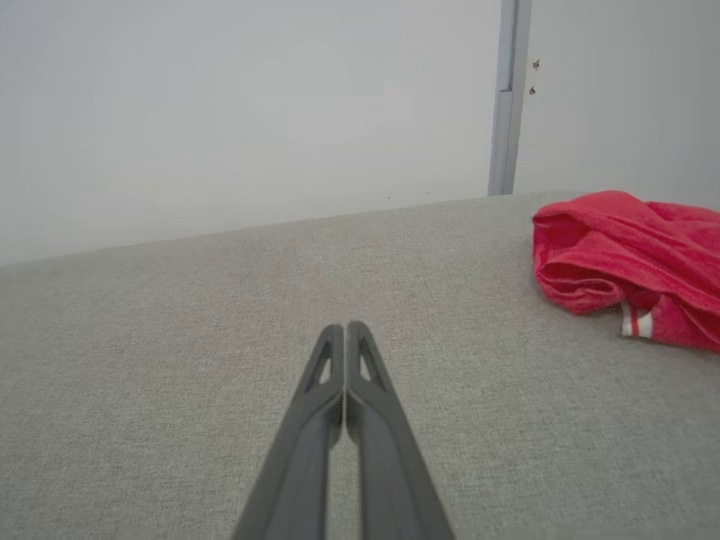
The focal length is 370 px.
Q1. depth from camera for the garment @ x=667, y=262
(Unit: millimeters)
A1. 235 mm

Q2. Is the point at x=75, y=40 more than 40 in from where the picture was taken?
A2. no

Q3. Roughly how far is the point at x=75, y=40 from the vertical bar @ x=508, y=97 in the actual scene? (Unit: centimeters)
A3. 64.8 cm

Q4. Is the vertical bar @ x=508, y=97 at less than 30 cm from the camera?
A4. no

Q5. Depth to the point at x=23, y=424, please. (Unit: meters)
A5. 0.217 m

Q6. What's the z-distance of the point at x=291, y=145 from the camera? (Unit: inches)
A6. 23.3 in

